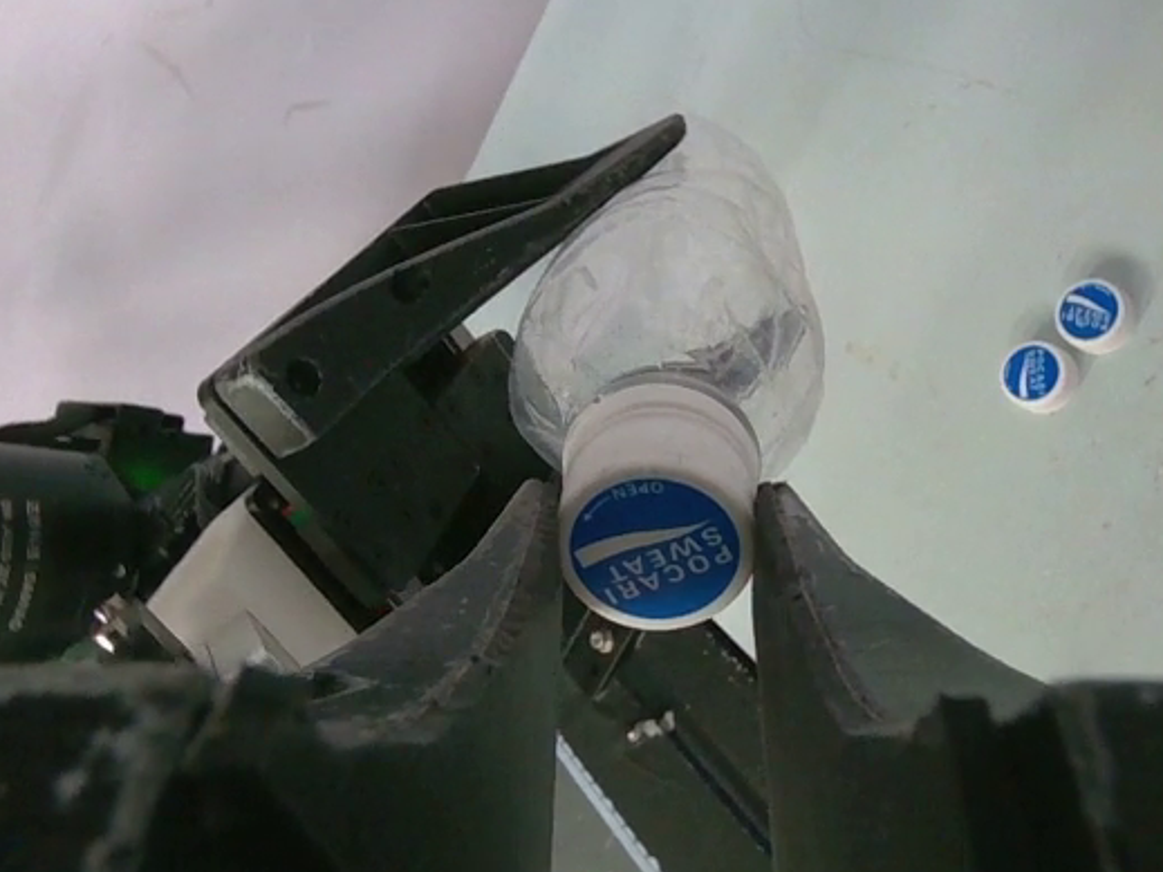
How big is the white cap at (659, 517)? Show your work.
True size ≈ 3.8 cm
Endpoints: (653, 629), (667, 374)
Size in the image = √((667 - 653)² + (629 - 374)²) = 255 px
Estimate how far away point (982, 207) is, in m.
0.462
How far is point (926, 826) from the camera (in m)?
0.054
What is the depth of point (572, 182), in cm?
23.6
